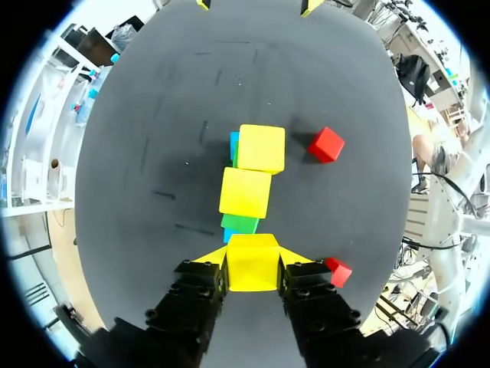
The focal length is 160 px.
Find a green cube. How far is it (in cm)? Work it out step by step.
Pixel: (243, 225)
Endpoints: (221, 221), (256, 227)
Apparent size = sqrt((256 - 221)^2 + (227 - 221)^2) = 36 px
Real size ≈ 3.0 cm
Depth = focal length * real size / apparent size = 160 * 3.0 / 36 = 13.3 cm
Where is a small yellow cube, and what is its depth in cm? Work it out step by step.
Pixel: (246, 188)
Endpoints: (221, 189), (268, 196)
Apparent size = sqrt((268 - 221)^2 + (196 - 189)^2) = 48 px
Real size ≈ 3.1 cm
Depth = focal length * real size / apparent size = 160 * 3.1 / 48 = 10.3 cm
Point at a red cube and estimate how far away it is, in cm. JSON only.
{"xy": [325, 147], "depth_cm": 16.5}
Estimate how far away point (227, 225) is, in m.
0.13
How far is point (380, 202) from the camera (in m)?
0.20
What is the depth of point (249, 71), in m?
0.19
